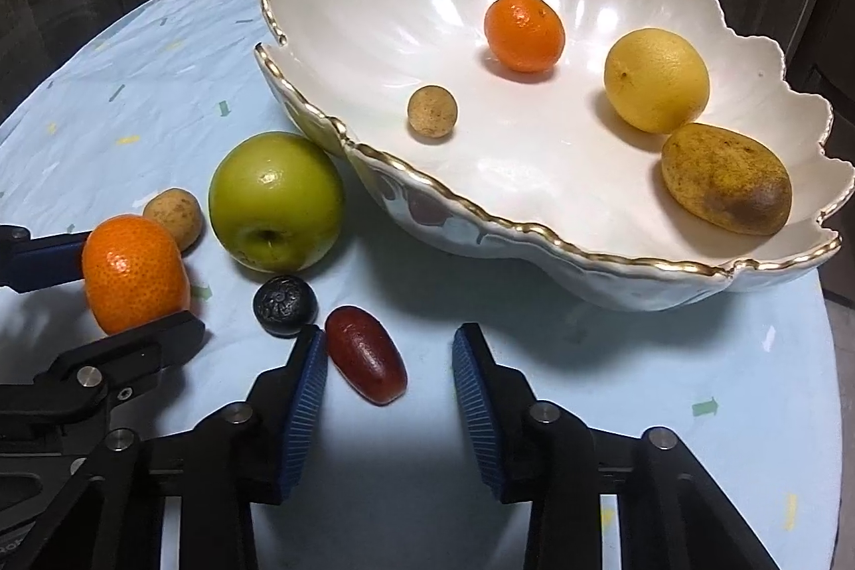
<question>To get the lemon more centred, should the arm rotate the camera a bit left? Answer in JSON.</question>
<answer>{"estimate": "no"}</answer>
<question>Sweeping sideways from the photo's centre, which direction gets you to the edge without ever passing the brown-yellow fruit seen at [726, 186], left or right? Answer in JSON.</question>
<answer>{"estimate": "left"}</answer>
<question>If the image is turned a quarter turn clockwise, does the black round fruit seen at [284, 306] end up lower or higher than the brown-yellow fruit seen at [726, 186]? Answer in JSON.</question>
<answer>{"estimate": "higher"}</answer>
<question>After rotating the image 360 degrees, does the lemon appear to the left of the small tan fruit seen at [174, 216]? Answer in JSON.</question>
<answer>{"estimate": "no"}</answer>
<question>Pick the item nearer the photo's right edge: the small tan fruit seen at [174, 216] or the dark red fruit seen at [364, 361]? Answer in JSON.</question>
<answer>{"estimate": "the dark red fruit"}</answer>
